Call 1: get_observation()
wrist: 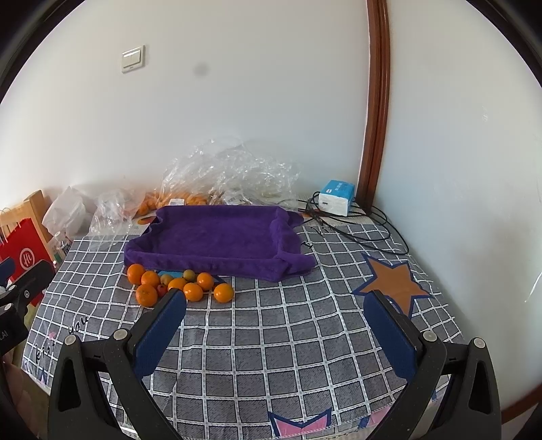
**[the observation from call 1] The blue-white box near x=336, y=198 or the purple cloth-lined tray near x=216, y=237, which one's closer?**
The purple cloth-lined tray.

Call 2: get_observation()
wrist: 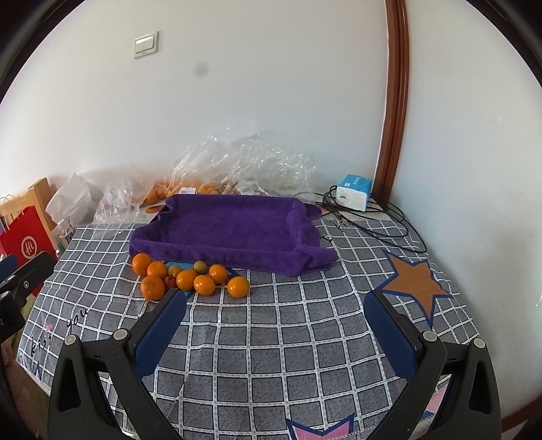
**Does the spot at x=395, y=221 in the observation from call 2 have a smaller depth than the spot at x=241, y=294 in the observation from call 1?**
No.

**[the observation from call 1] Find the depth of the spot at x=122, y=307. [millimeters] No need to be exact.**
287 mm.

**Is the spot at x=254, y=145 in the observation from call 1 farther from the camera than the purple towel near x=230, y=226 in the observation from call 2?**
Yes.

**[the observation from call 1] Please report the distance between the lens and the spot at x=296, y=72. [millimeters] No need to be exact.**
498 mm.

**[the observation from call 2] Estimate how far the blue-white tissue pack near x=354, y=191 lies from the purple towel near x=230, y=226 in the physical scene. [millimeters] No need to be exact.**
335 mm.

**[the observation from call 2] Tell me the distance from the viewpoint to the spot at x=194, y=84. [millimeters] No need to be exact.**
467 mm.

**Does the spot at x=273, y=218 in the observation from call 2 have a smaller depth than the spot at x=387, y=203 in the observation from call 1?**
Yes.

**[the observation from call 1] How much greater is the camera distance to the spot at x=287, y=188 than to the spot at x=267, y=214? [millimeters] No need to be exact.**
85 mm.

